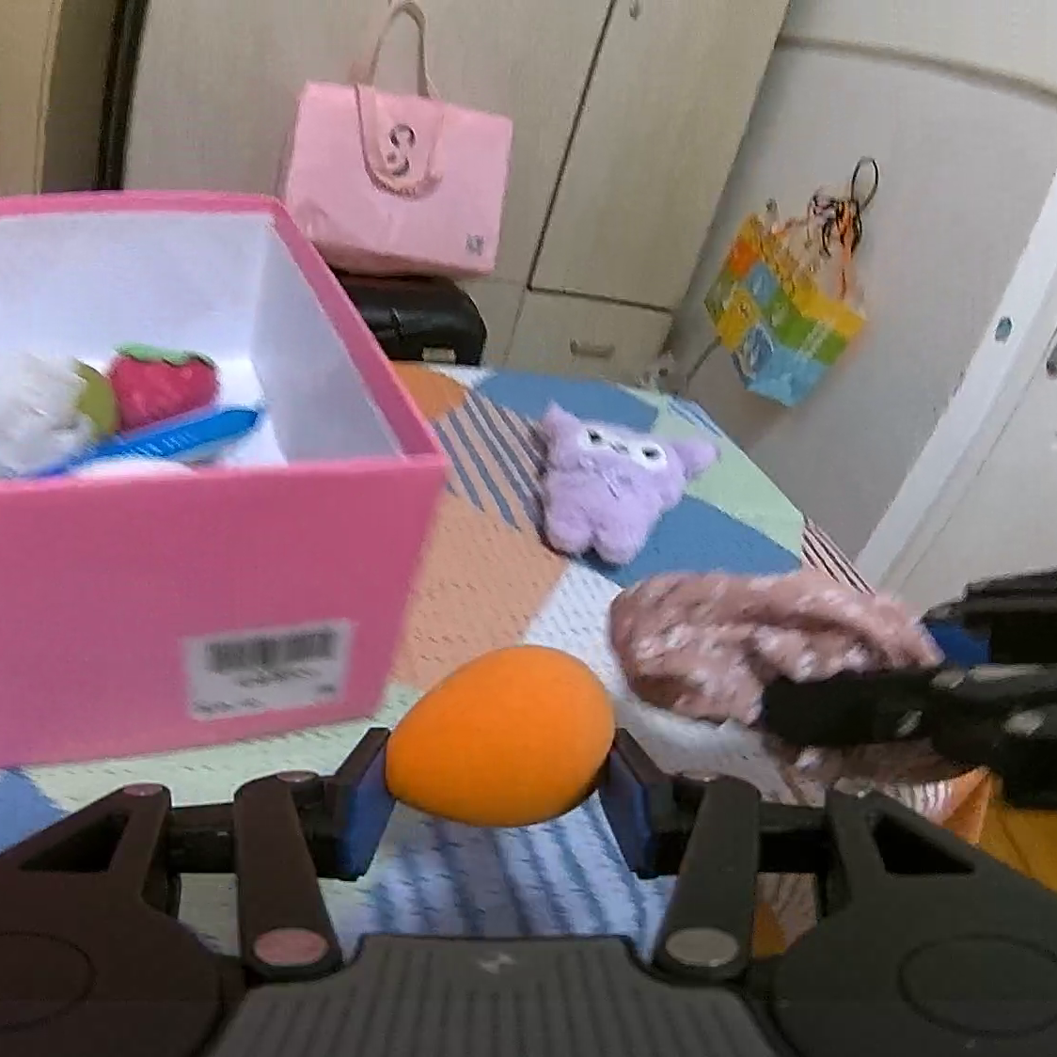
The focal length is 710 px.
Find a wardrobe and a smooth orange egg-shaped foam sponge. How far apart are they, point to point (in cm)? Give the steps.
Wardrobe: at (627, 100), depth ≈ 97.1 cm
Smooth orange egg-shaped foam sponge: at (508, 745), depth ≈ 12.8 cm
Gap in the image plane ≈ 87.3 cm
Depth gap = 97.1 − 12.8 = 84.3 cm
Distance = √(gap in the image plane² + depth gap²) = √(87.3² + 84.3²) = 121.4 cm
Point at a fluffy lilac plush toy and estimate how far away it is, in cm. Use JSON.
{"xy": [607, 485], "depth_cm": 34.5}
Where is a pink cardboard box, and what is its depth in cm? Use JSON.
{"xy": [22, 622], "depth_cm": 14.8}
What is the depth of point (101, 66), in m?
0.828
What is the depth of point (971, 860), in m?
0.066
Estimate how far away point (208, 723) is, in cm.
20.5
